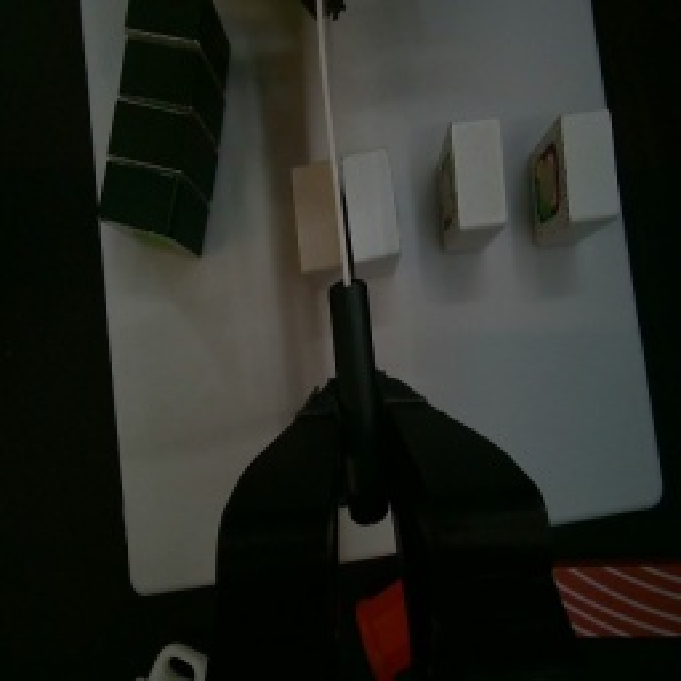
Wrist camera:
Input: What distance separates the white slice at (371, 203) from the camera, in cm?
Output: About 17.9 centimeters.
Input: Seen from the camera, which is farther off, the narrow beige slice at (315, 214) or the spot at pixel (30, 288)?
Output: The spot at pixel (30, 288).
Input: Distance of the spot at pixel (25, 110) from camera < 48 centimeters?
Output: Yes.
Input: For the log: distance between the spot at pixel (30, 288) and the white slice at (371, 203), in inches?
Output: About 7.2 inches.
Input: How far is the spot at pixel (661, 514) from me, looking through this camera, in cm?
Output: About 19.7 centimeters.
